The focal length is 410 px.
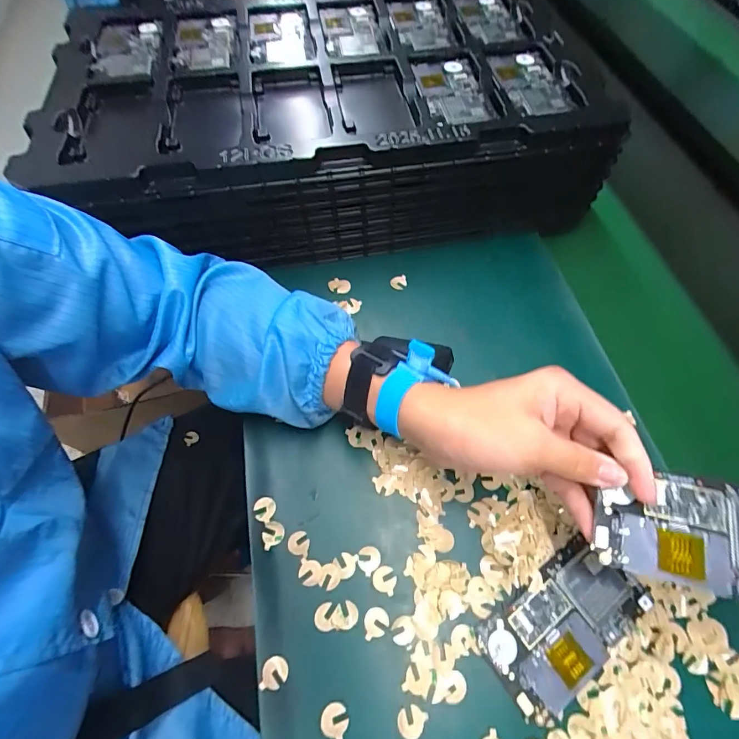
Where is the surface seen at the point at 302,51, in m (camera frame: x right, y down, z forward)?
(-0.081, -0.386, 0.481)

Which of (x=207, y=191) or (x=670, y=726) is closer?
(x=670, y=726)

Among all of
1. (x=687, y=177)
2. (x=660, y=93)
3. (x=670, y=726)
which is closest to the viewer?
(x=670, y=726)

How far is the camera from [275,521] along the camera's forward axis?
0.341m

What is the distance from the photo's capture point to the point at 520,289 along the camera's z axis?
0.452 meters

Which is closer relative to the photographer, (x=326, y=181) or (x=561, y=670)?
(x=561, y=670)

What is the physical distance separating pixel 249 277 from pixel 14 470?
0.211m

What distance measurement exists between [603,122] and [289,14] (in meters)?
0.368

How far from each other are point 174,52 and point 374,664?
61.1 cm

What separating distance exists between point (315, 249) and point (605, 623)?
1.379 feet

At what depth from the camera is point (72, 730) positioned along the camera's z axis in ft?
0.964

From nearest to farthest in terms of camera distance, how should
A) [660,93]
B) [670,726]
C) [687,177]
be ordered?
[670,726] → [660,93] → [687,177]

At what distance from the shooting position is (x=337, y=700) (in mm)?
288

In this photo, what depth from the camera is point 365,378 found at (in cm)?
30.4

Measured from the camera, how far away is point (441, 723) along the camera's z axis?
28.0cm

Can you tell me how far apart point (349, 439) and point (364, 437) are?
0.045 feet

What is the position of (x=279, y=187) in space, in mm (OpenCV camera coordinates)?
(-81, -167, 370)

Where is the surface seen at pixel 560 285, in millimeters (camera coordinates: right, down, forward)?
(202, -90, 417)

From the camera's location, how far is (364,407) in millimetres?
308

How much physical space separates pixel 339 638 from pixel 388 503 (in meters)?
0.099

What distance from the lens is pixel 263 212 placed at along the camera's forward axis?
1.283 feet

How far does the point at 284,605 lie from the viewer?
0.315 m

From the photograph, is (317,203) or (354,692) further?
(317,203)
